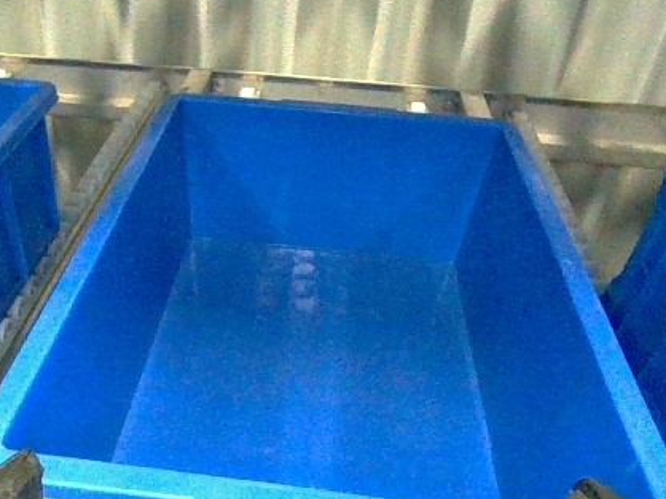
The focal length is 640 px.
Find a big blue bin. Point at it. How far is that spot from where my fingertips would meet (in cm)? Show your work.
Where the fingertips would meet: pixel (299, 477), depth ≈ 10.2 cm
Big blue bin: pixel (316, 385), depth ≈ 59.5 cm
Ahead = object depth - fingertip depth = 59.5 - 10.2 = 49.3 cm
Right of the fingertips ≈ 5.9 cm
Down from the fingertips ≈ 1.8 cm
Total distance = √(ahead² + right² + down²) = √(49.3² + 5.9² + 1.8²) = 49.7 cm
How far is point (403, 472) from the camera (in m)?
0.518
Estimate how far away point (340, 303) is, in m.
0.695
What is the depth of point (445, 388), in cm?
59.5
